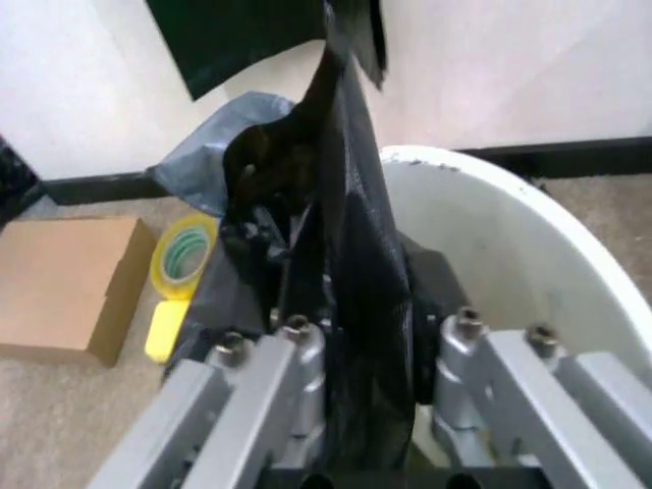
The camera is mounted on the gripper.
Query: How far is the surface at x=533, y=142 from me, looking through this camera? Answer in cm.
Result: Close to 48.4 cm.
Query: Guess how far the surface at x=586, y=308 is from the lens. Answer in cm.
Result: About 18.7 cm.
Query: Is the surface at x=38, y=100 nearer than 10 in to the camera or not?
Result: no
